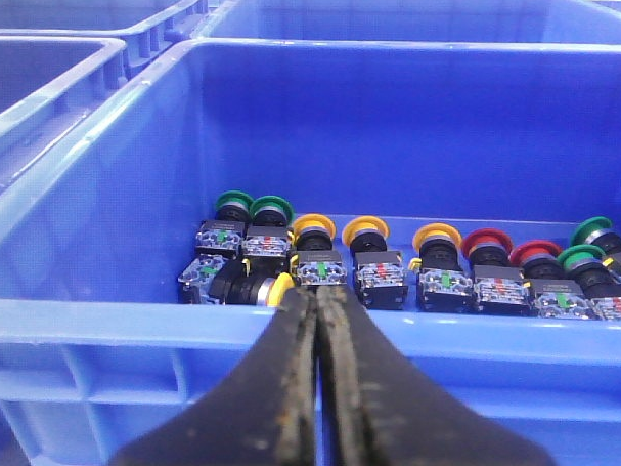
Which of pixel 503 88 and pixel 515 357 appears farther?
pixel 503 88

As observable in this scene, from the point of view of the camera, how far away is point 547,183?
1.470 feet

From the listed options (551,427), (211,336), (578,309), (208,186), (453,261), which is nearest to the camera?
(211,336)

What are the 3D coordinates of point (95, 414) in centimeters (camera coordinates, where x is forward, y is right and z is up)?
(15.8, -6.5, -5.5)

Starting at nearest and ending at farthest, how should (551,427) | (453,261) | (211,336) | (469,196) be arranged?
(211,336)
(551,427)
(453,261)
(469,196)

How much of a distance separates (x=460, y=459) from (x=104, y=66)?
14.82 inches

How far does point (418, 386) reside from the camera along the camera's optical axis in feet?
0.26

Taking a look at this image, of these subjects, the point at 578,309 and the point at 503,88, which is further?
the point at 503,88

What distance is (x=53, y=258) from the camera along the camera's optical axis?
203 mm

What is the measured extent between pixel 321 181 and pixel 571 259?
0.700 feet

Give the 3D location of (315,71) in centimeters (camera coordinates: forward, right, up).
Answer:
(40.4, 0.4, 13.2)

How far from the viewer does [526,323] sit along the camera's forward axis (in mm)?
138

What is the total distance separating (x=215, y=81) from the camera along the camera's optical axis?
1.329ft

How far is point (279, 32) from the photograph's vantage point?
67.6 cm

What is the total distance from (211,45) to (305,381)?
0.36 meters

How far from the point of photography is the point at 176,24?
1.717 feet

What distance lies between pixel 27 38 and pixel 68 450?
34.6cm

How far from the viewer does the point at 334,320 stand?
0.11 meters

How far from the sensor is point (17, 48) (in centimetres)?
39.9

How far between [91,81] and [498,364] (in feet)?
1.04

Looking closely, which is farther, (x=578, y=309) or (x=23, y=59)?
(x=23, y=59)

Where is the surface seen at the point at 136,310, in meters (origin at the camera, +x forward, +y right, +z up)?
(0.137, -0.047, -0.021)

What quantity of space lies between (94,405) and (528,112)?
38.7 cm
